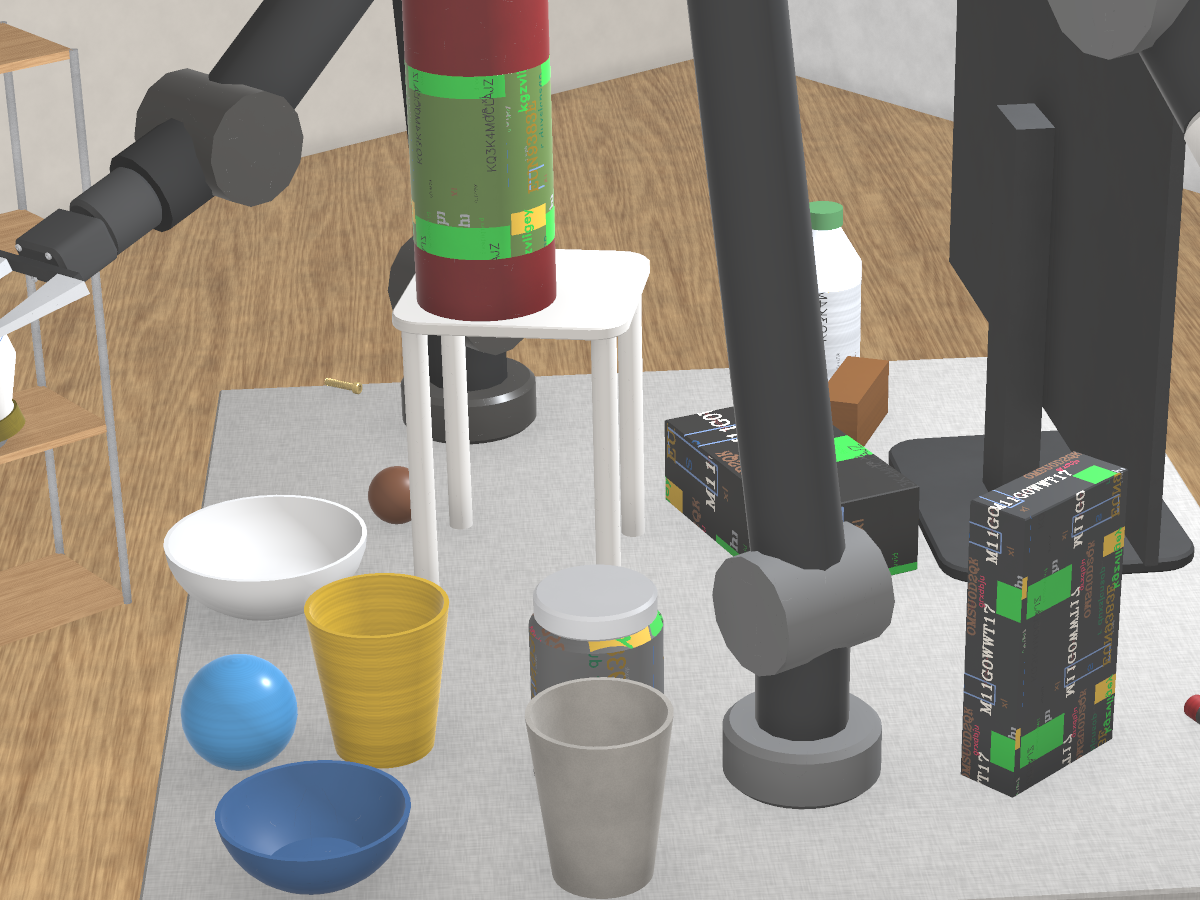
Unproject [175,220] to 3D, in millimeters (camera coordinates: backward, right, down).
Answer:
(-1806, -274, -148)

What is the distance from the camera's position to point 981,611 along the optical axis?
153.9 cm

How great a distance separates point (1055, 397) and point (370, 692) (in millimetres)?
521

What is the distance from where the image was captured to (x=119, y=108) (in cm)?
509.6

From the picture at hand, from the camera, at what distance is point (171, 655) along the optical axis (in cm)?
350.1

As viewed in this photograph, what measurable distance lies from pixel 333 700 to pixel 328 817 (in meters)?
0.084

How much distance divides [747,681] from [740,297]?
30.6cm

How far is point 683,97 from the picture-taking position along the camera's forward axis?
18.725ft

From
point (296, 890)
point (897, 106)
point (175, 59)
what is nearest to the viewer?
point (296, 890)

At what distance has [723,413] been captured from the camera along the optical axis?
1926 mm

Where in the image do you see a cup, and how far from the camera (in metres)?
[380, 670], 1.574 metres

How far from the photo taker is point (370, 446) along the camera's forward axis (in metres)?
2.040

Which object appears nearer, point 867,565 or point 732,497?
point 867,565

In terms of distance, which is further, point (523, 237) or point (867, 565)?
point (523, 237)

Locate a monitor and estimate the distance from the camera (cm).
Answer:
(1059, 274), 179.7 cm

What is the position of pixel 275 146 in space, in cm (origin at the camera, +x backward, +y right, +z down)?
(-182.6, -21.2, -19.8)

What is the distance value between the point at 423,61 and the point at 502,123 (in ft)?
0.195

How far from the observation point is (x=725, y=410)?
6.335 feet

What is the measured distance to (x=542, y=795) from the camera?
1.468 metres
